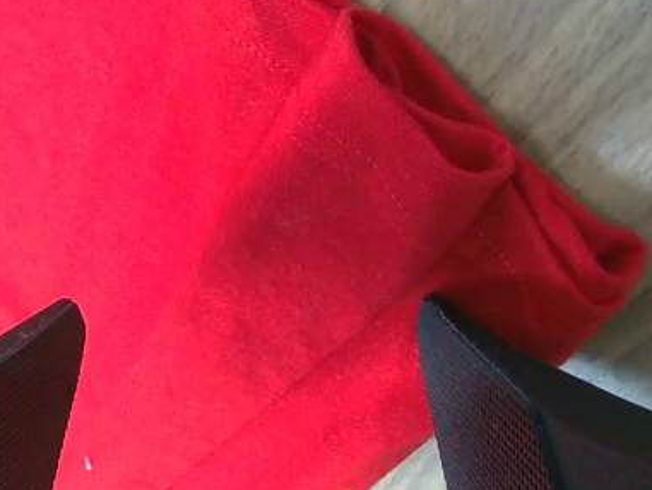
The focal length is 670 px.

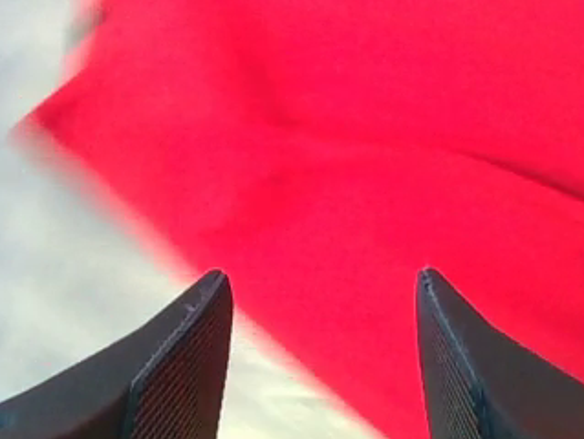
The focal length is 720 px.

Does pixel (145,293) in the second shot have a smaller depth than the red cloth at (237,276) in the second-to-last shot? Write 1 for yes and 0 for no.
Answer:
0
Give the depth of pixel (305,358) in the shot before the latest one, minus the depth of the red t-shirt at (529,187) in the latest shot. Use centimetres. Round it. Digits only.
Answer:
-8
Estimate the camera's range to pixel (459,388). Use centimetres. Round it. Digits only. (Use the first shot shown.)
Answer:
12
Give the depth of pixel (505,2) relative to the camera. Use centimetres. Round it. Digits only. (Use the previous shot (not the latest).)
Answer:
12
